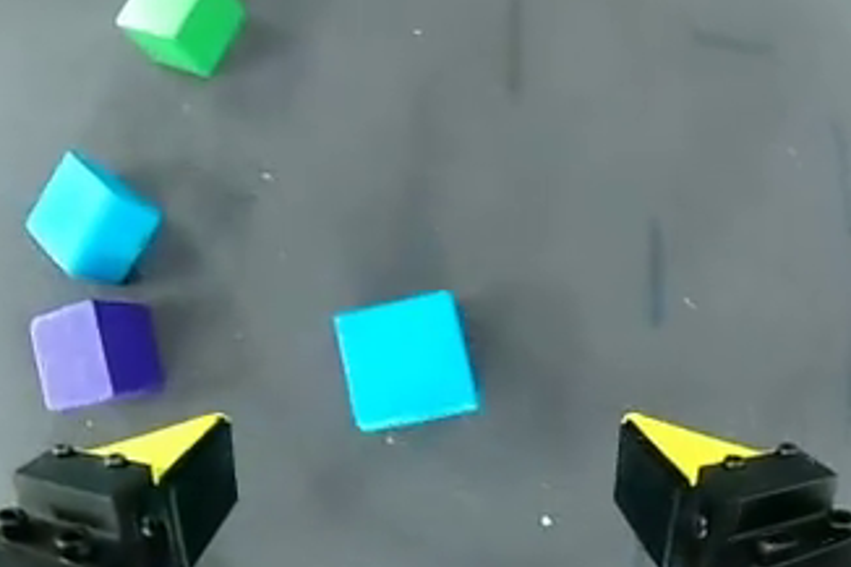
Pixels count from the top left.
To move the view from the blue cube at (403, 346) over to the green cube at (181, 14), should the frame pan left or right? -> left
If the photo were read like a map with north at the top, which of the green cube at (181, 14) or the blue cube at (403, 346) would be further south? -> the blue cube
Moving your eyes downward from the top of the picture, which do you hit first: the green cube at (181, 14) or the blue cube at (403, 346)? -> the green cube
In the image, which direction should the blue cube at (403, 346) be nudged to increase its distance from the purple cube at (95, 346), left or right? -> right
